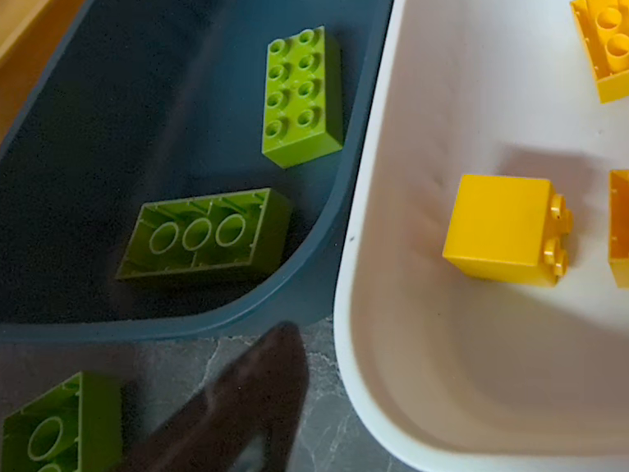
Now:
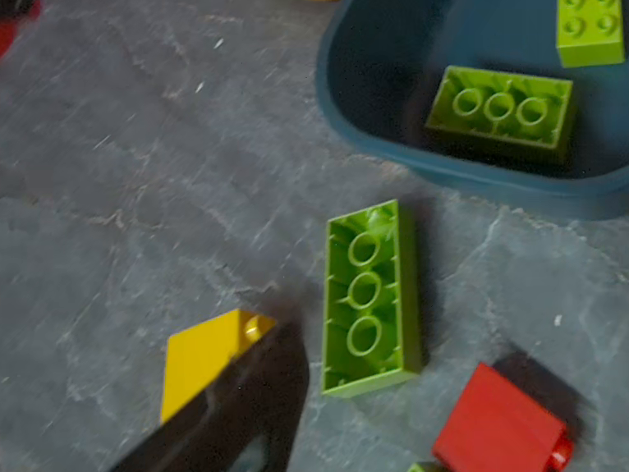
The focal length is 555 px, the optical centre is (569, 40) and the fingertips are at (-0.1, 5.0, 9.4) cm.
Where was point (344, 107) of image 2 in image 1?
out of view
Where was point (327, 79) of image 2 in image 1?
out of view
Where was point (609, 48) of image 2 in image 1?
[316, 140]
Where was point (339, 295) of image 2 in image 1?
out of view
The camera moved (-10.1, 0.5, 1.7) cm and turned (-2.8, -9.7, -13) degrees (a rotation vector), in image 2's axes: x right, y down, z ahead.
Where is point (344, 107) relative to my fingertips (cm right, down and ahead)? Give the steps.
Match in image 1: out of view, so can't triangulate
Estimated depth ≈ 23.1 cm
Right of the camera ≈ -9.4 cm
Down from the camera ≈ 2.6 cm
Offset = (right, down, depth) − fingertips = (-9.4, 2.6, 23.1) − (-0.1, 5.0, 9.4) = (-9.3, -2.4, 13.7) cm
Would closing now pinch that exact spot? no
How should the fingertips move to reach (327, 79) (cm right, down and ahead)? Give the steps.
Match in image 1: out of view, so can't triangulate
Estimated depth ≈ 22.8 cm
Right of the camera = (x − centre x) × depth / focal length = (327 − 569) × 22.8 / 555 = -9.9 cm
Down from the camera = (y − centre y) × depth / focal length = (79 − 40) × 22.8 / 555 = 1.6 cm
Offset = (right, down, depth) − fingertips = (-9.9, 1.6, 22.8) − (-0.1, 5.0, 9.4) = (-9.8, -3.4, 13.4) cm
Would closing now pinch that exact spot? no
